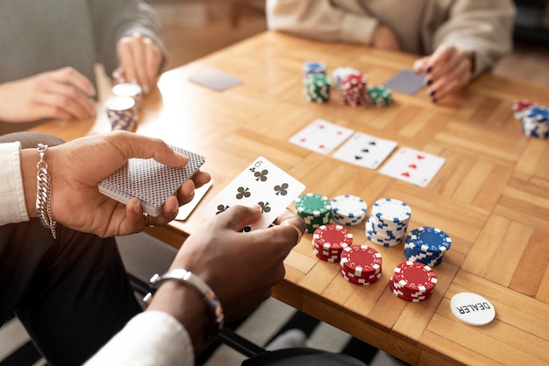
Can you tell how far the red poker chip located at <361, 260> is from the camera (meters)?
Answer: Its depth is about 0.639 m.
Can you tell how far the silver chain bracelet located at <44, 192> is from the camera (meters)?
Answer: Its depth is about 0.652 m.
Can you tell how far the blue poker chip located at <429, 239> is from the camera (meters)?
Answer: Its depth is about 0.663 m.
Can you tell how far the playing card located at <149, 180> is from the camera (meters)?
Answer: Its depth is about 0.666 m.
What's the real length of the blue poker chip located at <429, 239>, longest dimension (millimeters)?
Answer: My estimate is 39 mm.
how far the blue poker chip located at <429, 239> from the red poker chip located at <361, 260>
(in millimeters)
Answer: Roughly 68 mm.
